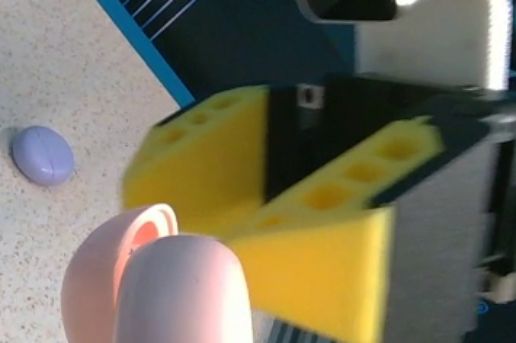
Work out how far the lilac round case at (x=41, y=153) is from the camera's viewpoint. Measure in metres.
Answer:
0.421 metres
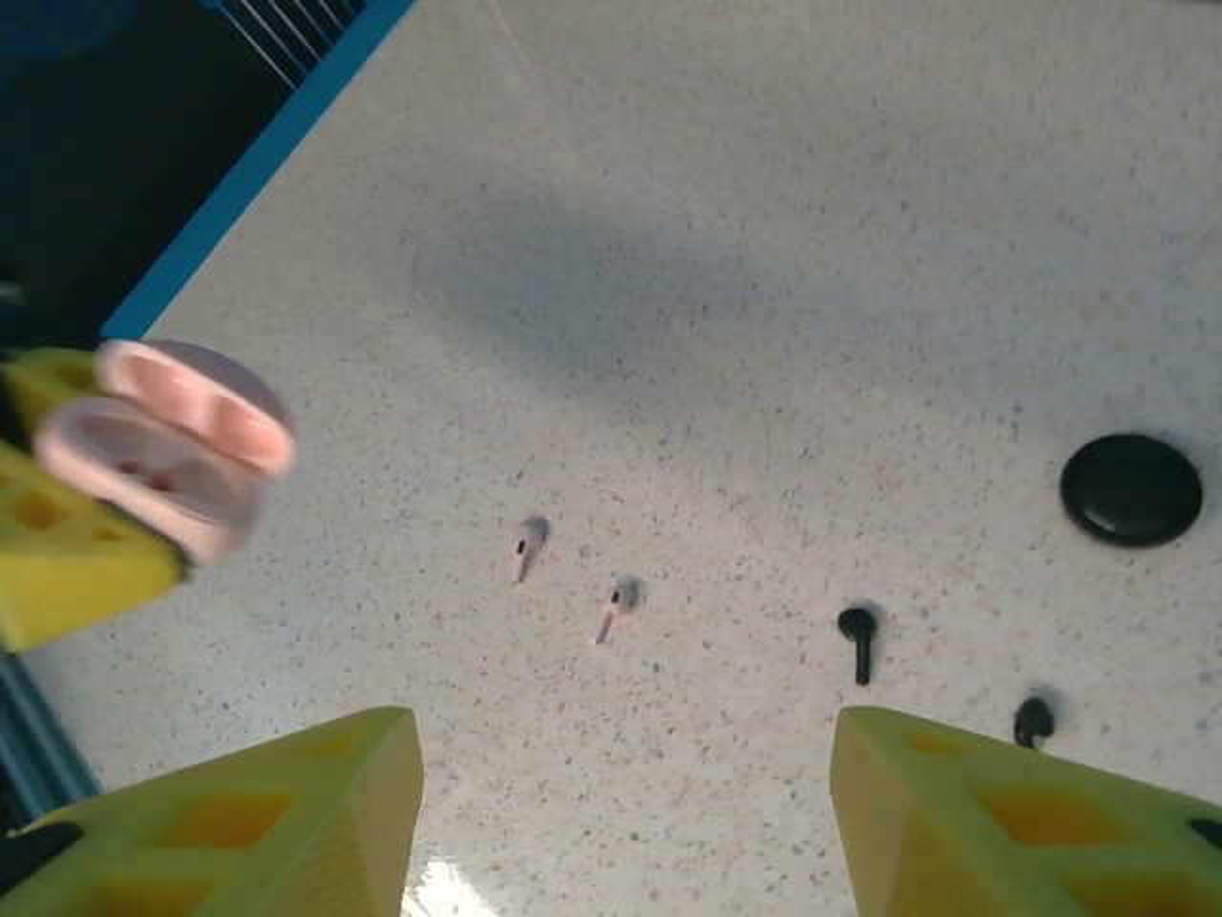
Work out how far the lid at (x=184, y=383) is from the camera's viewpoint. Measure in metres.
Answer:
0.179 metres
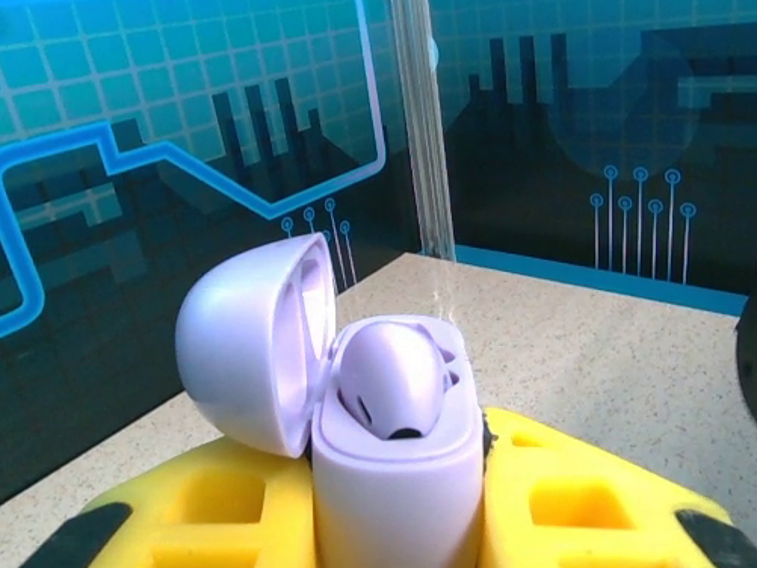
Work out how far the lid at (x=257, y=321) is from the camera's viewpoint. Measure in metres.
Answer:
0.063 metres
